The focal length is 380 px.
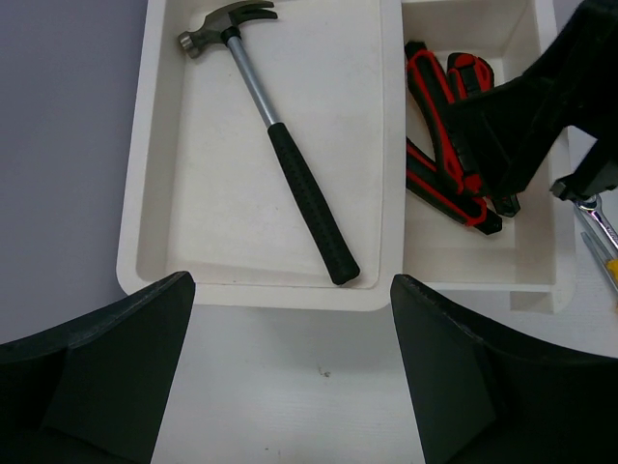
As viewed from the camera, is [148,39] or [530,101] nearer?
[530,101]

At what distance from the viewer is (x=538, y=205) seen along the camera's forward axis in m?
0.292

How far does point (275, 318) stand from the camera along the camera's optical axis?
1.692 ft

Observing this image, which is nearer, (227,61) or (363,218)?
(363,218)

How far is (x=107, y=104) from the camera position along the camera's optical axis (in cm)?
53.9

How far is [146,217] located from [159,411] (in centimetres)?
17.9

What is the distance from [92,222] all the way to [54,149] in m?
0.105

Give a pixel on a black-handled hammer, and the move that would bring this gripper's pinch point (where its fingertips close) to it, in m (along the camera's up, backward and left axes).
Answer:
(290, 174), offset (0.063, -0.125, 0.005)

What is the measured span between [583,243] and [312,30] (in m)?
0.412

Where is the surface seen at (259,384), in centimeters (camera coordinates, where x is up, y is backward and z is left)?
(-19.6, -50.5, 6.1)

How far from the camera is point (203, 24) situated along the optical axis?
308 mm

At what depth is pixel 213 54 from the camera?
31.4 centimetres

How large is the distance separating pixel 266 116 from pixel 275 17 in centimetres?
9.2

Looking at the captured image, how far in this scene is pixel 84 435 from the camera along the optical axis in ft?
0.257

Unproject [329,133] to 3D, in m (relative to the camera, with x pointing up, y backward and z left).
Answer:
(0.079, -0.287, -0.019)

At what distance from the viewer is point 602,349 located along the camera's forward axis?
1.439ft

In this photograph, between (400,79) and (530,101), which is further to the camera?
(400,79)

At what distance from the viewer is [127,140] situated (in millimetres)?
580
